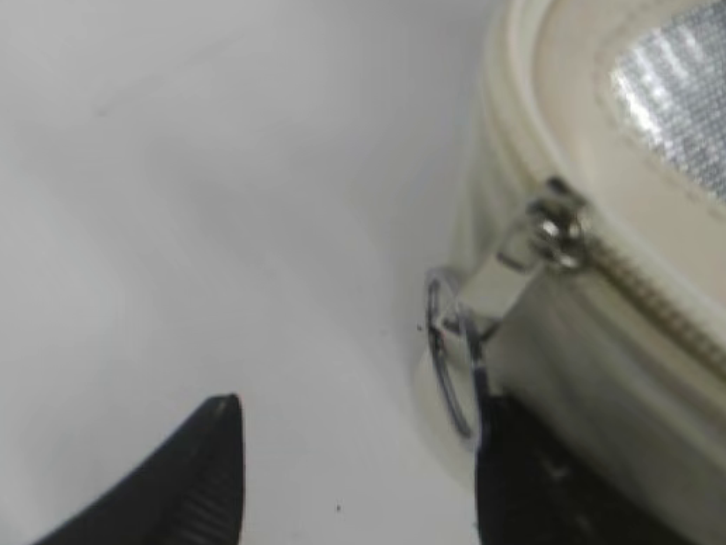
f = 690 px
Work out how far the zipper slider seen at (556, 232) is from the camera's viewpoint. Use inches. 3.2 in or so.
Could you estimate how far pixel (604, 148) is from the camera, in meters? Around 0.087 m.
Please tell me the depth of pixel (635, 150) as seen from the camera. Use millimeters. That's 88 mm.
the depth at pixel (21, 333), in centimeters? 22.7 cm.
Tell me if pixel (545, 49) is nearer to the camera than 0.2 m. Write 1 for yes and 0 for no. 1
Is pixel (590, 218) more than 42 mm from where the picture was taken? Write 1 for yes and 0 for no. 1
